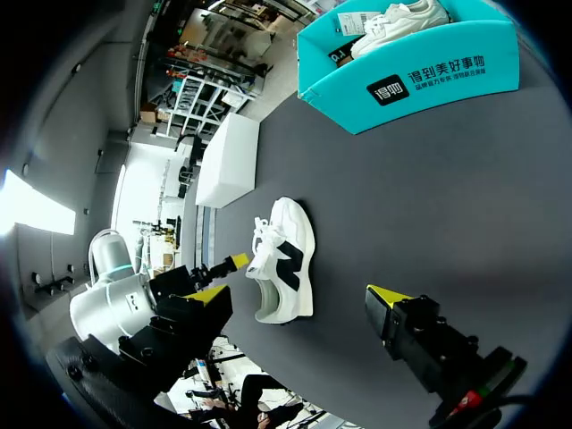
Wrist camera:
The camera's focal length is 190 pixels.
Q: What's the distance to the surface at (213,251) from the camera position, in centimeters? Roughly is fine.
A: 99
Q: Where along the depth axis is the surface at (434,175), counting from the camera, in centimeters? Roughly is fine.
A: 23
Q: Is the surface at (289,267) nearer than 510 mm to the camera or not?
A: yes
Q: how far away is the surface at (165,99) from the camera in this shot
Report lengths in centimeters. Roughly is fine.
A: 237
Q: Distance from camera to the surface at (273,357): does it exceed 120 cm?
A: no
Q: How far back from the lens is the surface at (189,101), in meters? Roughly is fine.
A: 2.68
